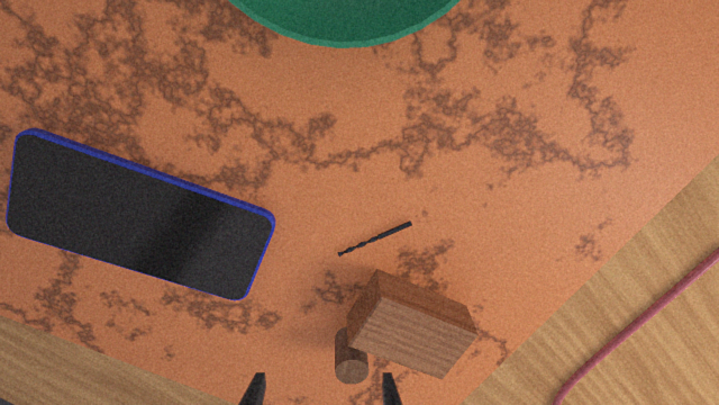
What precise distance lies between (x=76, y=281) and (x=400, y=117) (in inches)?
9.94

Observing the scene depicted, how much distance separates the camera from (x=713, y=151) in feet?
0.956

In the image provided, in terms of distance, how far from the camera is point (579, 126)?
27.9 centimetres

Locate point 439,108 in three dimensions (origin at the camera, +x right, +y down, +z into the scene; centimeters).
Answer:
(4.9, -5.7, 26.9)

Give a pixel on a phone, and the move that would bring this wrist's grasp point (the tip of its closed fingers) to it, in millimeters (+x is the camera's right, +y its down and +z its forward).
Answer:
[134,216], offset (-133, -45, 147)

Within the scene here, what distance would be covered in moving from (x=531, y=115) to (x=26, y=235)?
1.085ft

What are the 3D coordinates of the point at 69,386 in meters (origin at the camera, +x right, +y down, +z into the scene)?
(-0.234, 0.148, 0.356)

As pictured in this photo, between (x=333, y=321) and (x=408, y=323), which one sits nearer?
(x=408, y=323)

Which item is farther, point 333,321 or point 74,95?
point 333,321

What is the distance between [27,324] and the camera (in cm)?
32.6

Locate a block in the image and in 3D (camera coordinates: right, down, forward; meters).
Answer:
[409, 325], at (0.034, 0.084, 0.300)

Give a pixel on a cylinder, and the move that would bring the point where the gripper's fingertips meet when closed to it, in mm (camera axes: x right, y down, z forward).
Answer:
[349,360], offset (4, 58, 177)

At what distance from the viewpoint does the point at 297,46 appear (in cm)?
24.9

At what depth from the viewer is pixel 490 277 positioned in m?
0.328

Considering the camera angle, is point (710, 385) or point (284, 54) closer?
point (284, 54)

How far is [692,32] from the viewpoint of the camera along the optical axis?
0.257 metres

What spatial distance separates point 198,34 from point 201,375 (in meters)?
0.261

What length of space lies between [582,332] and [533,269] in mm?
83

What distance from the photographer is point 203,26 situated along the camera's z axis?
0.242 metres

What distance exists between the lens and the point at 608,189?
0.300 m
